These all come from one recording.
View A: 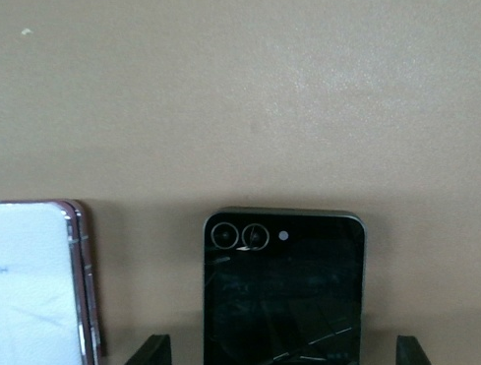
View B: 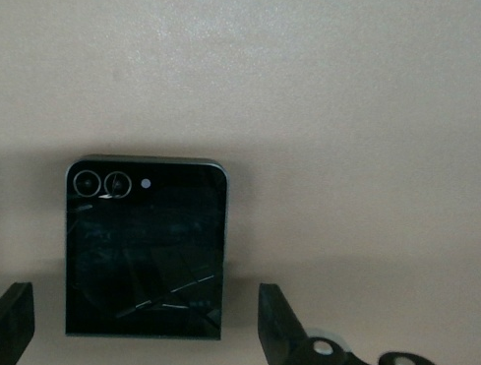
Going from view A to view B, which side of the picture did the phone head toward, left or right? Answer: left
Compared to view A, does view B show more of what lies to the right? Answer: yes
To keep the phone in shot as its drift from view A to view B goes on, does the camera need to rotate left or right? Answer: left
